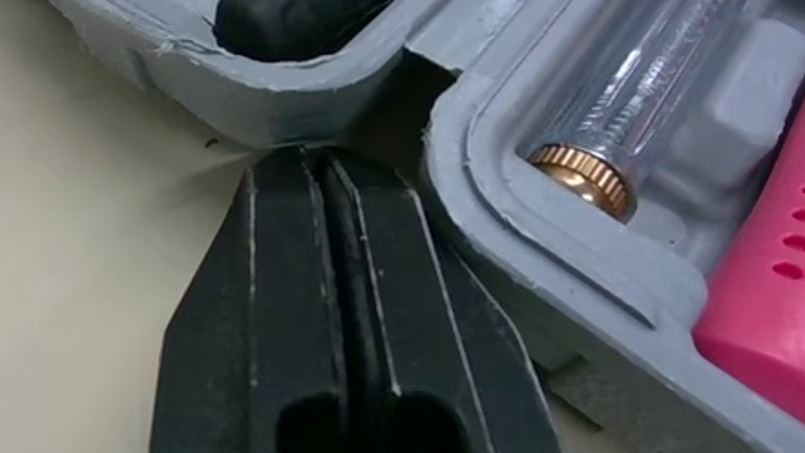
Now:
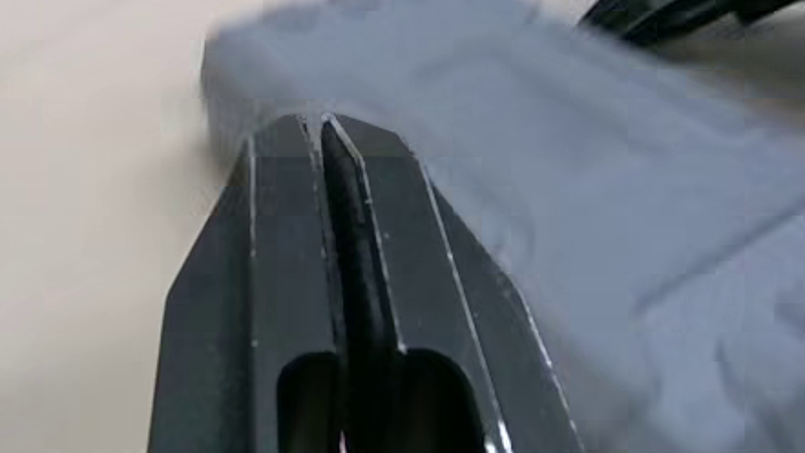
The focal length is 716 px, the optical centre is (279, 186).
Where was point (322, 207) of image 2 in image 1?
on the gripper
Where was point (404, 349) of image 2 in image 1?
on the gripper
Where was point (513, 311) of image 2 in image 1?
on the gripper
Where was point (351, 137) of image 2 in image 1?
on the gripper
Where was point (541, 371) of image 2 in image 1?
on the gripper
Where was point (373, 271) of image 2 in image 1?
on the gripper
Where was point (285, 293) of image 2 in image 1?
on the gripper
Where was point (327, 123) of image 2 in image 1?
on the gripper
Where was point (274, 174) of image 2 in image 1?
on the gripper
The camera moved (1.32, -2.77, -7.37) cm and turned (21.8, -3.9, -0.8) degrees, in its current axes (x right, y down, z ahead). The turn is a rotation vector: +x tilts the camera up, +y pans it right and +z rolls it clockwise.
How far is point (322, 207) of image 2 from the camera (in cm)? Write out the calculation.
Same point in image 1: it moves with the camera, so can't triangulate
Depth: about 7.1 cm
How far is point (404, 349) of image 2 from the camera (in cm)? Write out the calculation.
Same point in image 1: it moves with the camera, so can't triangulate
Depth: about 5.8 cm
